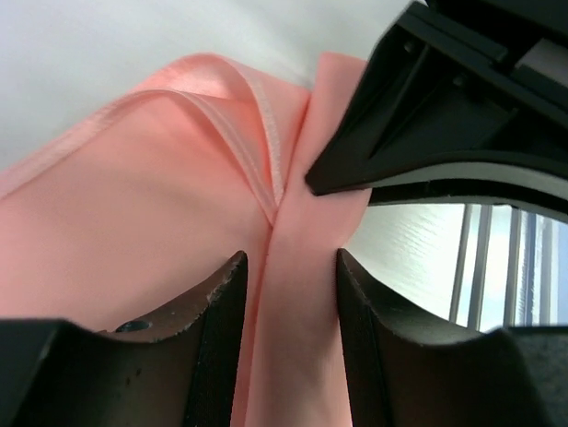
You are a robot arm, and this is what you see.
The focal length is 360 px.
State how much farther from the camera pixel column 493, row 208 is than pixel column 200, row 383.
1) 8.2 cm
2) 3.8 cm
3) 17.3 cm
3) 17.3 cm
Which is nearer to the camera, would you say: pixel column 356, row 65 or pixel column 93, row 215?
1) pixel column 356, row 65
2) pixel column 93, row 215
2) pixel column 93, row 215
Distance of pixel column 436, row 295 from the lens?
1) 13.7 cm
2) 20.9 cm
2) 20.9 cm
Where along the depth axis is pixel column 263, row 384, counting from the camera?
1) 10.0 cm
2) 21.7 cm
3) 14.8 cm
3) 14.8 cm
